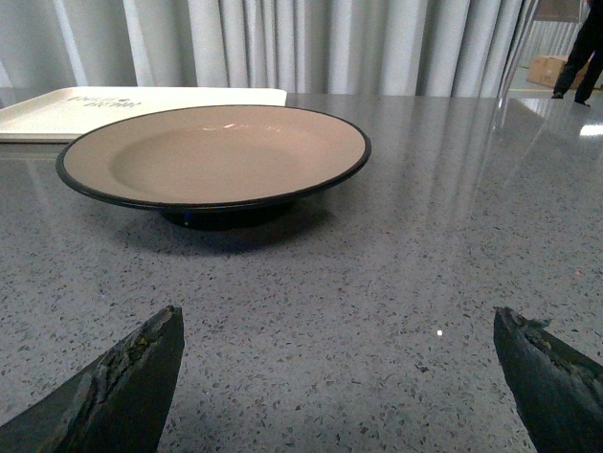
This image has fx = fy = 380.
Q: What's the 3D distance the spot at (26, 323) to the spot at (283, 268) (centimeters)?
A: Roughly 13.4 cm.
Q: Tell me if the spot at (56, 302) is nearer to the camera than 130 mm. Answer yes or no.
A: No.
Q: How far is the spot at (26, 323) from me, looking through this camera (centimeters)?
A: Roughly 18.5 cm.
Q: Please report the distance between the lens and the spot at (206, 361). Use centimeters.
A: Roughly 16.5 cm.
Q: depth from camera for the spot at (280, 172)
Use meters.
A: Roughly 0.316 m.
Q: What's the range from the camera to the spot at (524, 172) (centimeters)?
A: Roughly 37.6 cm.
